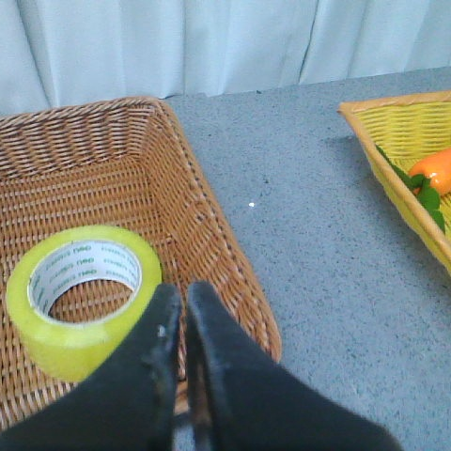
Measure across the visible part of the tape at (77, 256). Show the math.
True span: about 11.2 cm
Opposite edges: (25, 349), (134, 233)
Apparent span = sqrt((134 - 25)^2 + (349 - 233)^2) = 159 px
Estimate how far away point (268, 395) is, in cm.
6.4
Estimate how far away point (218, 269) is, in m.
0.359
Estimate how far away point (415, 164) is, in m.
0.461
